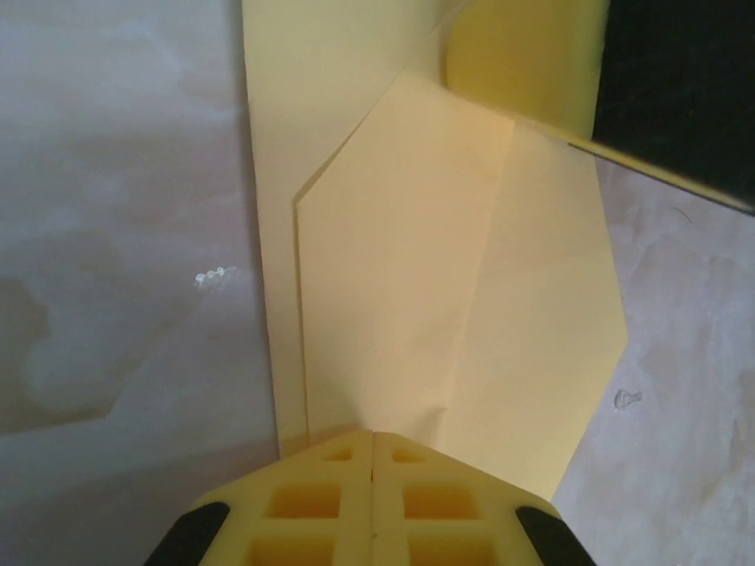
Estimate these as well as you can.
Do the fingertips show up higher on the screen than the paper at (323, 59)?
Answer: No.
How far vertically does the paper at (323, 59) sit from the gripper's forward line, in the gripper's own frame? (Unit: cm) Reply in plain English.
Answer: According to the wrist camera, the paper at (323, 59) sits relative to the claw's center line at 7.2 centimetres up.
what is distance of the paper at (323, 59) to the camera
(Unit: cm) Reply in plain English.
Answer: The paper at (323, 59) lies at roughly 8.7 centimetres from the camera.
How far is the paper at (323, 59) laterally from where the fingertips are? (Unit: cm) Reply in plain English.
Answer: Seen from the wrist camera, the paper at (323, 59) is offset from the fingertips by 1.0 centimetres to the left.
